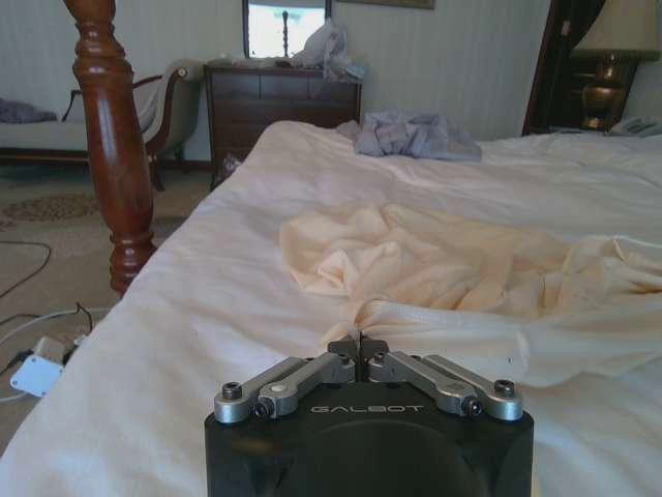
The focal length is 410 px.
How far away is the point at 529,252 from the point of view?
1.656ft

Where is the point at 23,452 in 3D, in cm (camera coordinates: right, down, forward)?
(-17.4, 11.1, 22.7)

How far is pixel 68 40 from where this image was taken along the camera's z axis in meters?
3.192

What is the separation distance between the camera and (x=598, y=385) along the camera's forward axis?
1.087 ft

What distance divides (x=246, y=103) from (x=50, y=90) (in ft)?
5.693

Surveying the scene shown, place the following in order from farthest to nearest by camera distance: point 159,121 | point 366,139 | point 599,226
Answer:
point 159,121 → point 366,139 → point 599,226

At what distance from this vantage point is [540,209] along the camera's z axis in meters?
0.784

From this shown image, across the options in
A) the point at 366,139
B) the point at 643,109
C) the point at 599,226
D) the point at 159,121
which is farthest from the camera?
the point at 159,121

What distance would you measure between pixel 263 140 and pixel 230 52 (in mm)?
2320

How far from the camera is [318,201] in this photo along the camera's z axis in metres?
0.734

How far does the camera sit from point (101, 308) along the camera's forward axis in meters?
1.515

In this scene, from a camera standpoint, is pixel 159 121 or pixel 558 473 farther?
pixel 159 121

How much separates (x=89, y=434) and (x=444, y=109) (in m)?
3.784

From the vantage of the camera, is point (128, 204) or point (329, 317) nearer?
point (329, 317)

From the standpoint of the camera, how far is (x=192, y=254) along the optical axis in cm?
47.5

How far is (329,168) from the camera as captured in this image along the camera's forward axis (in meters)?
0.960

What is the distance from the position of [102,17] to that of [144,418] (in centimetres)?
64.7

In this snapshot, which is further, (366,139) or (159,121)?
(159,121)

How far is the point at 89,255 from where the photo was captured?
1934 millimetres

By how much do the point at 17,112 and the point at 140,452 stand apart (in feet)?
12.675

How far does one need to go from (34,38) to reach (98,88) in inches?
138.12

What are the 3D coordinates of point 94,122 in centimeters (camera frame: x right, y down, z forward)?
(-39.5, -21.8, 67.0)

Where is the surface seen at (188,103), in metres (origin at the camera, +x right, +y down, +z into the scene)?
(-1.096, -1.147, 3.081)
